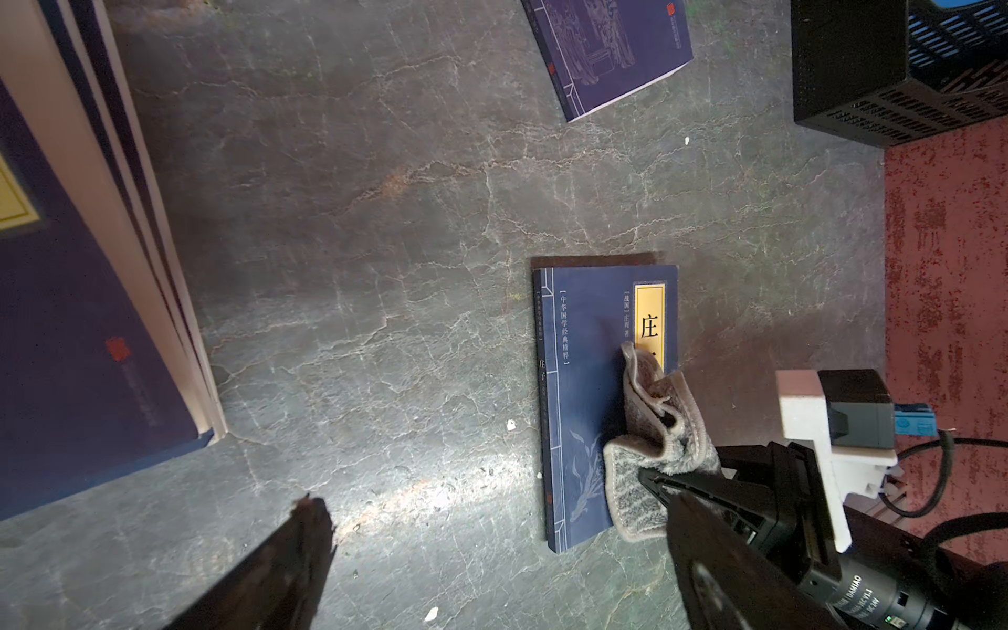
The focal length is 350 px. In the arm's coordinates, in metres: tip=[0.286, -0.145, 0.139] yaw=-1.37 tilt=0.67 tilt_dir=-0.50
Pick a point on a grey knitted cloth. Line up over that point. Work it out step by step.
Grey knitted cloth: at (667, 440)
Where the gripper would land: (400, 408)
Error right in the image: about 0.158 m
Error up in the image: about -0.024 m
Image right, in the arm's axes = (cos(yaw), sin(yaw)) = (cos(-1.37), sin(-1.37)) = (0.199, -0.980)
Image up, in the arm's axes = (-sin(yaw), cos(yaw)) = (0.980, 0.199)
Move = error right * image right + error up * image up = 0.158 * (0.199, -0.980) + (-0.024) * (0.980, 0.199) = (0.008, -0.160) m
New position = tip + move = (0.286, -0.145) + (0.008, -0.160) = (0.294, -0.305) m
Length of the move = sqrt(0.008^2 + (-0.160)^2) = 0.160 m
Lined up before the move (within 0.02 m)? 0.160 >= 0.02, so no
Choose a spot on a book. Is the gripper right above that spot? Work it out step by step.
Book: at (614, 46)
Where the gripper would land: (400, 408)
Error right in the image: about 0.156 m
Error up in the image: about 0.246 m
Image right, in the arm's axes = (cos(yaw), sin(yaw)) = (cos(-1.37), sin(-1.37)) = (0.199, -0.980)
Image up, in the arm's axes = (-sin(yaw), cos(yaw)) = (0.980, 0.199)
Move = error right * image right + error up * image up = 0.156 * (0.199, -0.980) + 0.246 * (0.980, 0.199) = (0.272, -0.104) m
New position = tip + move = (0.286, -0.145) + (0.272, -0.104) = (0.558, -0.249) m
Length of the move = sqrt(0.272^2 + (-0.104)^2) = 0.291 m
Lined up (within 0.02 m)? 0.291 >= 0.02, so no
